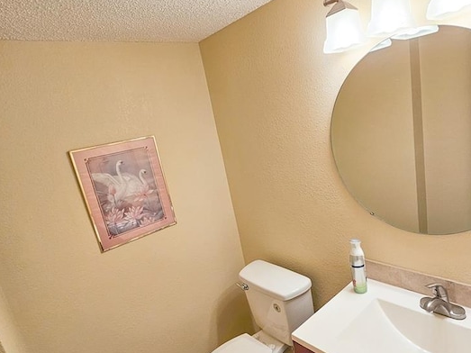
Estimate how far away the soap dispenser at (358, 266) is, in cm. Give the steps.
Edge pixels: (355, 239), (360, 294)
Real size ≈ 22.9 cm
Apparent size = √((360 − 355)² + (294 − 239)²) = 55 px
Focal length ≈ 310 px
Depth = focal length × real size / apparent size = 310 × 22.9 / 55 = 129.1 cm
